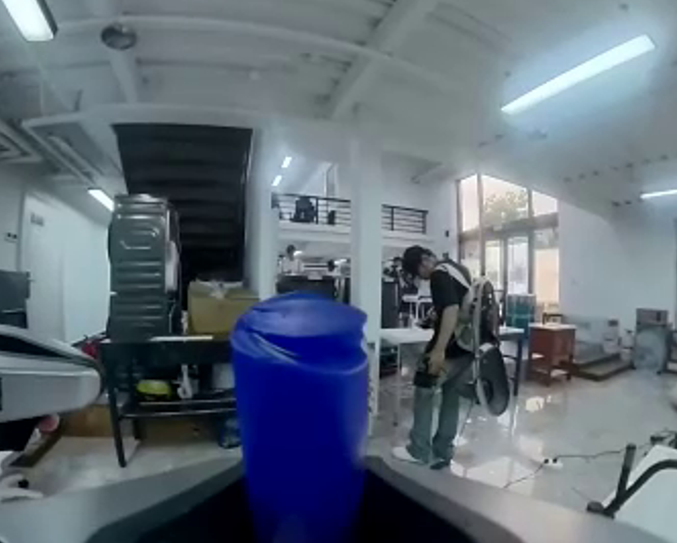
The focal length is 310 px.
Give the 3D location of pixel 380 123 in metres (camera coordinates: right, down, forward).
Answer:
(0.409, -1.435, 2.892)

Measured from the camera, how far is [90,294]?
4.37m

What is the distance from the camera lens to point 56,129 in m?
2.25

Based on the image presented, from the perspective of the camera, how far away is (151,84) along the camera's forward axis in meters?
2.15

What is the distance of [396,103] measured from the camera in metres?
2.68

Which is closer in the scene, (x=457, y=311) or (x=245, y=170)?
(x=457, y=311)

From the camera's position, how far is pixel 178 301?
2.66 meters

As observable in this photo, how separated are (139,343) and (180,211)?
222.2 cm

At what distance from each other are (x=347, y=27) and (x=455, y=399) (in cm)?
258.8

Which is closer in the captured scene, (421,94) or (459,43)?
(459,43)

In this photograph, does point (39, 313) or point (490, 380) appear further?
point (39, 313)

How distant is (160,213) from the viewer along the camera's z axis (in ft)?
7.90

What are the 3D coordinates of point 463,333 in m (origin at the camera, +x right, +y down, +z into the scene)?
(0.770, 0.368, 1.797)

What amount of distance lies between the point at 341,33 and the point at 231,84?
3.317 ft

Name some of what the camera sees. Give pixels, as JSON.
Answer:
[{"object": "bottle", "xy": [300, 448]}]

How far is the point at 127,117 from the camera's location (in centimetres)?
225.2

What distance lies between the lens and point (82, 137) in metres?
2.64

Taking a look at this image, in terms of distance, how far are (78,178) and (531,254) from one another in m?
7.01
